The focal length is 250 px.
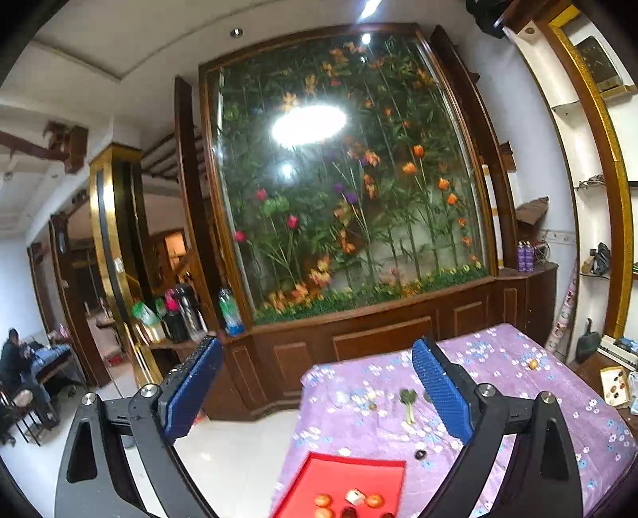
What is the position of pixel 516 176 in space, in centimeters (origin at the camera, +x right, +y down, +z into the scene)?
(174.1, -80.8, 151.6)

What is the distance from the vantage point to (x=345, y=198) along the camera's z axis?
150.1 centimetres

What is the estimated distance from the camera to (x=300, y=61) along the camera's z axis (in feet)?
4.430

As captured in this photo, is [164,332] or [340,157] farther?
[164,332]

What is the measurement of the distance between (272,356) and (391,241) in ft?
3.754

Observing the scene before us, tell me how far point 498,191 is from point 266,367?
220.5 centimetres

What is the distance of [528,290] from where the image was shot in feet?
4.190

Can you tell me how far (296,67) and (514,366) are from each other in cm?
214.9

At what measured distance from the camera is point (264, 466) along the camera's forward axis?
114.0cm

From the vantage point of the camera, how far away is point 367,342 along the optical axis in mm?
1556

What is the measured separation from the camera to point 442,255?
155.8cm

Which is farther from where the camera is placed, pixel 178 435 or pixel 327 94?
pixel 327 94

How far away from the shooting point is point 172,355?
6.218 feet

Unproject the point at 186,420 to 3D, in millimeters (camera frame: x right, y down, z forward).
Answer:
(-49, 57, 69)

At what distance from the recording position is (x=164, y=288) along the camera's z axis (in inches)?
74.20

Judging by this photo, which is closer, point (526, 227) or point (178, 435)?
point (178, 435)

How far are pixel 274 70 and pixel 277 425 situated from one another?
265.6 centimetres

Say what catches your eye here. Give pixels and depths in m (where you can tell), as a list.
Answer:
- purple flowered cloth (521, 382)
- red tray (338, 473): 0.421 m
- person (16, 358)
